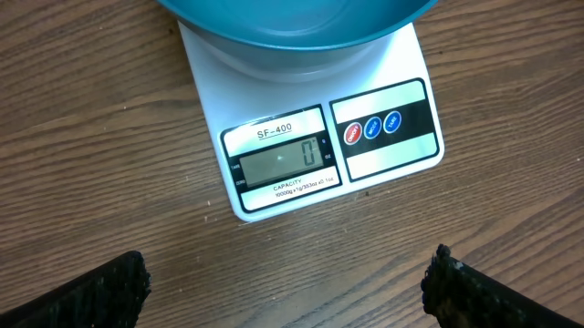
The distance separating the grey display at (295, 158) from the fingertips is 4.2in.
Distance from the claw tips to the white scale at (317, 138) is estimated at 4.5in.
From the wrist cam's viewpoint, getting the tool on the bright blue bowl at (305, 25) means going up.
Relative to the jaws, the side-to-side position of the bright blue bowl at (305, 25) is 0.3in right.
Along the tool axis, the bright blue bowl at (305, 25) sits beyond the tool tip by 5.6in.
